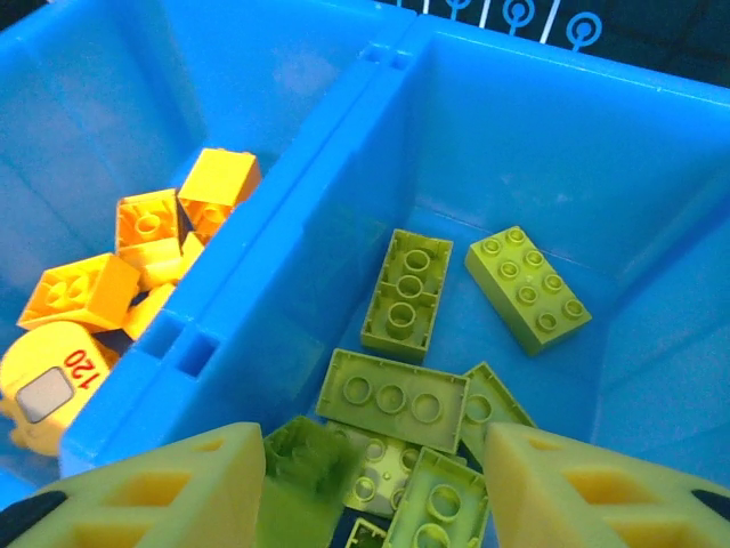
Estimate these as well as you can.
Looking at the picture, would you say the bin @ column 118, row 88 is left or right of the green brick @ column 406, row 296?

Left.

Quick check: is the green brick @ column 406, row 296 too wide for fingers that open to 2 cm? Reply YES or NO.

YES.

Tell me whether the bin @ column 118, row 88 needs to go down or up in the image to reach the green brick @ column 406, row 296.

Down.

